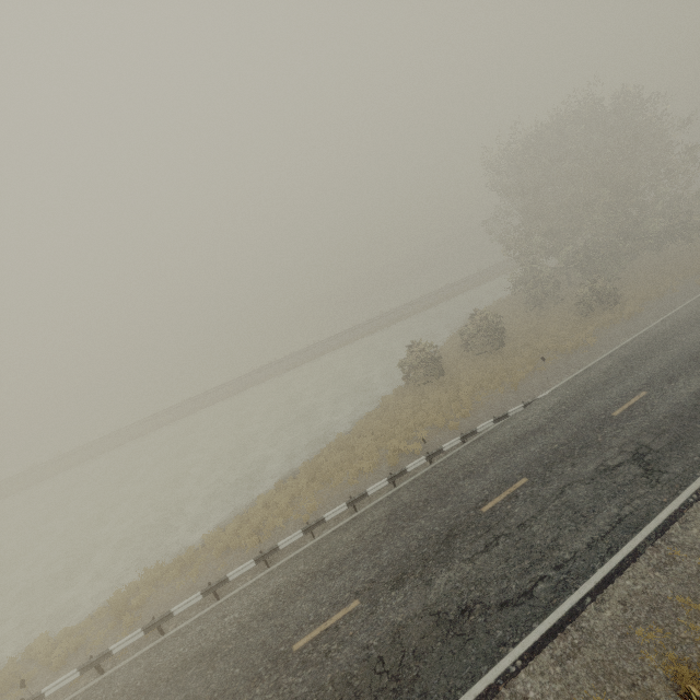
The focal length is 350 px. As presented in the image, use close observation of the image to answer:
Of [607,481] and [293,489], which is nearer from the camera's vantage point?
[607,481]

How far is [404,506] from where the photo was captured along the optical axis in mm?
14070

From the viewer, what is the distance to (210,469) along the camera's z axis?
82.7 feet

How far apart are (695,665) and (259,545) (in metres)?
13.8

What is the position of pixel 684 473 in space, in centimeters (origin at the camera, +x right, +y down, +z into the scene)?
(1076, 396, 1127)

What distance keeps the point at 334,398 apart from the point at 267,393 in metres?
11.3

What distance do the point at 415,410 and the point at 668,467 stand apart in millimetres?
12141

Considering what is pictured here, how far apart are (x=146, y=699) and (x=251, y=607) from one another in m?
3.46

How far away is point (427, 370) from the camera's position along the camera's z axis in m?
25.9

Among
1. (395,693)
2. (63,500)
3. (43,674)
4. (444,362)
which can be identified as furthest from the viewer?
(63,500)

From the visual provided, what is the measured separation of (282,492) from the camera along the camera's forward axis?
17.8m

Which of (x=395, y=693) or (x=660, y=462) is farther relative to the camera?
(x=660, y=462)

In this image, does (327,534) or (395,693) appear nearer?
(395,693)

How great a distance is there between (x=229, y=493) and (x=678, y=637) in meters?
19.8

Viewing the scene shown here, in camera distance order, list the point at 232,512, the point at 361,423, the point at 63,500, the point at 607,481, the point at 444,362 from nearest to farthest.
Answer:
the point at 607,481 < the point at 232,512 < the point at 361,423 < the point at 444,362 < the point at 63,500

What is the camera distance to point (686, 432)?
1268 centimetres

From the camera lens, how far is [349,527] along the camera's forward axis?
555 inches

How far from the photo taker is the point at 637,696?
719 cm

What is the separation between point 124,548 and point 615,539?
23190 mm

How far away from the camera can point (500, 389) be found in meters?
19.8

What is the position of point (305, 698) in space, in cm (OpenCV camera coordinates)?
(-113, 891, 895)

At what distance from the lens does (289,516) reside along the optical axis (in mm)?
16312

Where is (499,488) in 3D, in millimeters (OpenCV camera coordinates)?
(5629, 5216, 13195)
